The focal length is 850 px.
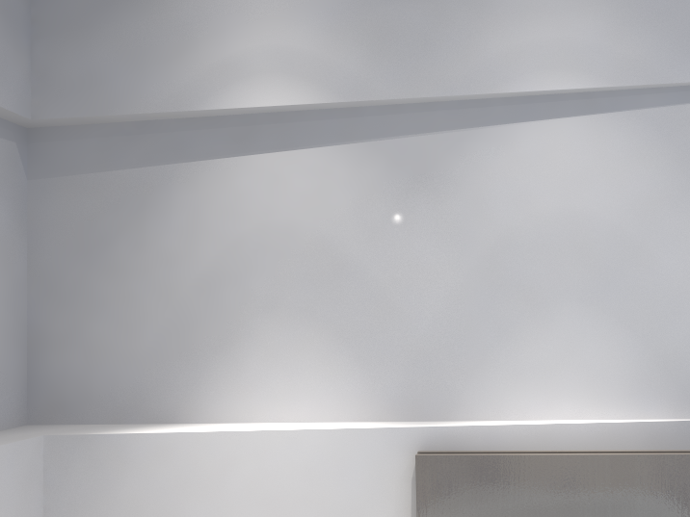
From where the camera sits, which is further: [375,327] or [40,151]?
[40,151]

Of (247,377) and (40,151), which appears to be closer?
(247,377)

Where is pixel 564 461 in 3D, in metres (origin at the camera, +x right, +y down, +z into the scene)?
(0.67, 0.62, 2.59)

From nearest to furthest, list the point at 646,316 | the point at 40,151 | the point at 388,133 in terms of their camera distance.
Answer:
the point at 646,316, the point at 388,133, the point at 40,151

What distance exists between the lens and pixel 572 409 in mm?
2802

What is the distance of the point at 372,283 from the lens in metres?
2.96

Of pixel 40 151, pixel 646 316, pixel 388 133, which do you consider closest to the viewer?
pixel 646 316

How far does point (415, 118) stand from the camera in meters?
2.97

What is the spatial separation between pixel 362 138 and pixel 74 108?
3.41 feet

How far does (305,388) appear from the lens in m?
2.98

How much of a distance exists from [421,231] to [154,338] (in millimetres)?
1033

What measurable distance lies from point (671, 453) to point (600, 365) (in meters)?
0.38

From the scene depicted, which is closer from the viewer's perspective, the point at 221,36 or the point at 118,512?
the point at 118,512

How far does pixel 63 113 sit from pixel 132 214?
0.43 m

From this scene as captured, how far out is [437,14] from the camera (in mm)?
2910

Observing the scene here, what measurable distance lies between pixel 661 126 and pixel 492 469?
4.13 feet

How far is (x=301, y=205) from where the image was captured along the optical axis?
9.93 feet

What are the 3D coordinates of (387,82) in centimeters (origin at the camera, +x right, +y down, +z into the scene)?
(15, -60, 292)

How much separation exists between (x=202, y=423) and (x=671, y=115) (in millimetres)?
1924

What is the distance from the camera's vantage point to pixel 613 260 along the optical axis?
2.81 metres

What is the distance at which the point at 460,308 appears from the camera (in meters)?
2.89

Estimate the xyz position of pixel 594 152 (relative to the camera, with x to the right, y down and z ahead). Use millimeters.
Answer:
(838, -356, 2842)

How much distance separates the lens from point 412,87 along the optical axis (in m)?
2.91
